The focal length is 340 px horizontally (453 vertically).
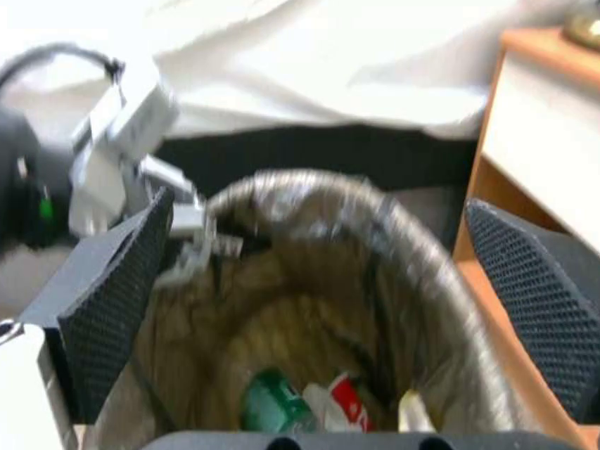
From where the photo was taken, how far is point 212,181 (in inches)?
24.35

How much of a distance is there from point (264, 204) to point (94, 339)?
0.20 meters

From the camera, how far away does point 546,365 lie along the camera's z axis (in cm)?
8.7

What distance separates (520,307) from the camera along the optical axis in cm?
9.6

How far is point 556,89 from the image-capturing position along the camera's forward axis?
47.3cm

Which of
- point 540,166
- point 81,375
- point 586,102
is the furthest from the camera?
point 540,166

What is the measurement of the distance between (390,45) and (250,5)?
0.757 ft

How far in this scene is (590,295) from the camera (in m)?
0.08

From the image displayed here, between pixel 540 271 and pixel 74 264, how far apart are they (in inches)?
4.64

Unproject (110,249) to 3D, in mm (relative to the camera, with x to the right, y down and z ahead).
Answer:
(-50, 5, 89)

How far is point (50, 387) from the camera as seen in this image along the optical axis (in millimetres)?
66

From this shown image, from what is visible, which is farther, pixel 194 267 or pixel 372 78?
pixel 372 78

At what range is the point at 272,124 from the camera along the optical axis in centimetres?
57.0

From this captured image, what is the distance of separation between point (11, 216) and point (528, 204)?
81.7 cm

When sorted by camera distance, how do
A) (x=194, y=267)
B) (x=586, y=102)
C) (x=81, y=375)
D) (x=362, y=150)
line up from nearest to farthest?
(x=81, y=375)
(x=194, y=267)
(x=586, y=102)
(x=362, y=150)

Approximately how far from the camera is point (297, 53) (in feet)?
1.72

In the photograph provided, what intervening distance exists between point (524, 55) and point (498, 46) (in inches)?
3.33

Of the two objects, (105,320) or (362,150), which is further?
(362,150)

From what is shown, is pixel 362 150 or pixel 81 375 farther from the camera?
pixel 362 150

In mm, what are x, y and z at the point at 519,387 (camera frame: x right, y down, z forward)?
(399, 221, 626)

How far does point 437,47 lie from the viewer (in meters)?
0.56

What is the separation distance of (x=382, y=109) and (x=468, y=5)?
0.596 feet

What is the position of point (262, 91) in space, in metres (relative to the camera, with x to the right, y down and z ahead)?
(-0.060, -0.158, 0.533)
